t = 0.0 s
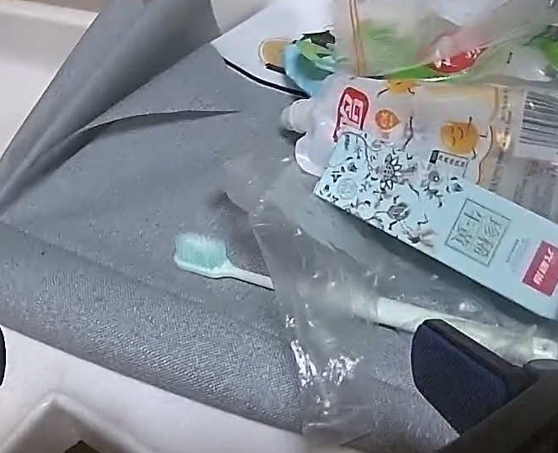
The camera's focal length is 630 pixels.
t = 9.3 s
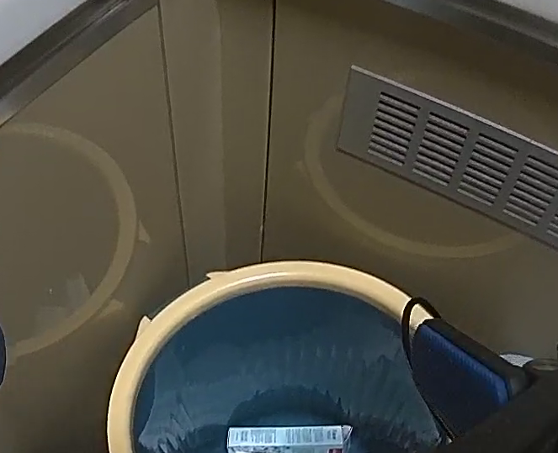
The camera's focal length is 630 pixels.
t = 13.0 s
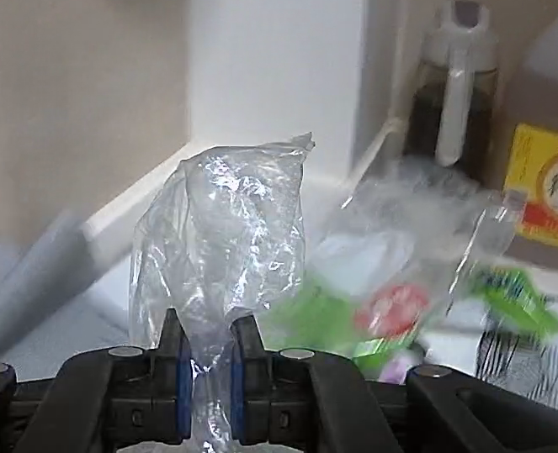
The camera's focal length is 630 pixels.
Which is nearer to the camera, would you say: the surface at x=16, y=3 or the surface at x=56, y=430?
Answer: the surface at x=56, y=430
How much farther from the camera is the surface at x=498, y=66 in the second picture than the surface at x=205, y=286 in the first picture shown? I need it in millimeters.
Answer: 78 mm
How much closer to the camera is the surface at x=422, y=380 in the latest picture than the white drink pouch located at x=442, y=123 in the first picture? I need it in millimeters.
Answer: 244 mm
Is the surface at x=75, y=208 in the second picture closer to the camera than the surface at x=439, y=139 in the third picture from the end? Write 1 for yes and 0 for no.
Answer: 0
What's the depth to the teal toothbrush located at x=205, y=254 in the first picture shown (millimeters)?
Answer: about 310 mm
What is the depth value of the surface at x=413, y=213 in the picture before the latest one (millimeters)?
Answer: about 516 mm
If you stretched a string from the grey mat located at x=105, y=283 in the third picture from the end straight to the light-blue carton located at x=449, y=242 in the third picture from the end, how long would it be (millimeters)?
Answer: about 167 mm
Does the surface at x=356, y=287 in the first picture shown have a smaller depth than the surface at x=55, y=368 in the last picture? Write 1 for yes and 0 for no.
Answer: 1
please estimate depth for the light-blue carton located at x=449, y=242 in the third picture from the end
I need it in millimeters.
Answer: about 298 mm
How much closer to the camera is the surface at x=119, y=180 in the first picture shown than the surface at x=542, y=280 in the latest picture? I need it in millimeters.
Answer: 147 mm
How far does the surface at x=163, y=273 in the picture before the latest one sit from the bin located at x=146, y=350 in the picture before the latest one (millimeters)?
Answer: about 83 mm
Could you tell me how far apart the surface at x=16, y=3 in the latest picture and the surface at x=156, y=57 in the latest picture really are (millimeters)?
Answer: about 164 mm
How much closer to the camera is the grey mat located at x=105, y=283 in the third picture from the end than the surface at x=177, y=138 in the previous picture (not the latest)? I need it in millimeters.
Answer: 194 mm
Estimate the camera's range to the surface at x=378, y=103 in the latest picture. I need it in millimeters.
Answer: about 561 mm
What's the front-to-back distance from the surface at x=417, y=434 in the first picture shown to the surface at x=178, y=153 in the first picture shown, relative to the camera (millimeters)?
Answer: about 151 mm
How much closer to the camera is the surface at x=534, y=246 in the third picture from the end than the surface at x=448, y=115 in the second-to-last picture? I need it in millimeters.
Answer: 149 mm
